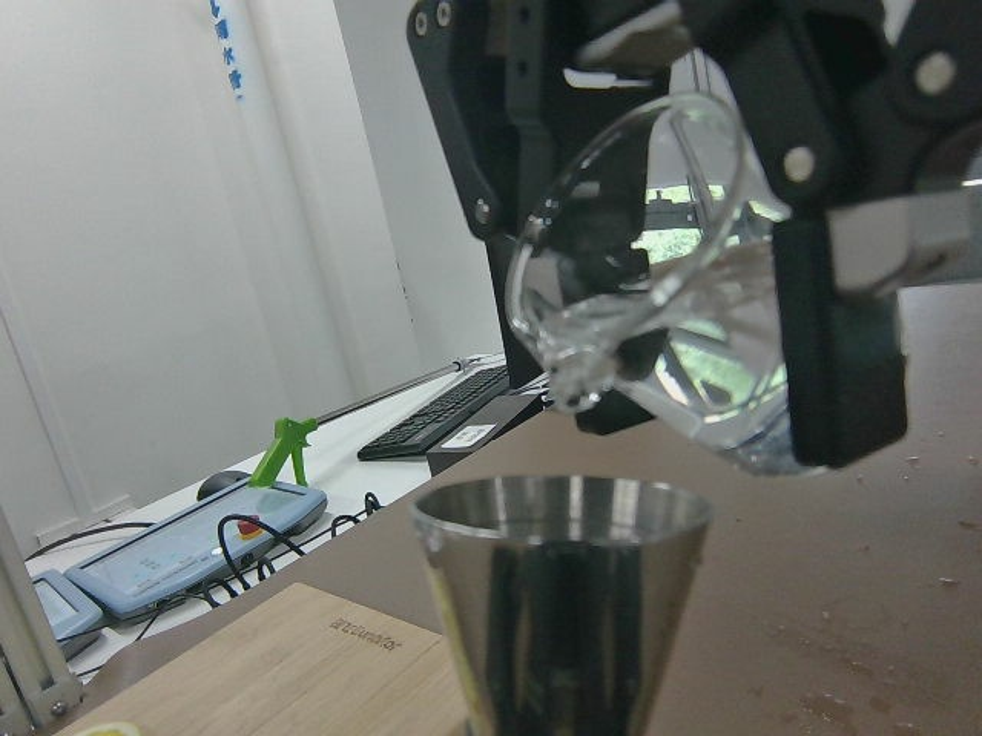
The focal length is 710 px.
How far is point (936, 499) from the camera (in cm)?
52.7
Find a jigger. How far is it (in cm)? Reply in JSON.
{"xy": [560, 575], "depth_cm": 11.5}
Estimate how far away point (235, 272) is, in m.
2.731
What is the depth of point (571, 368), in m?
0.145
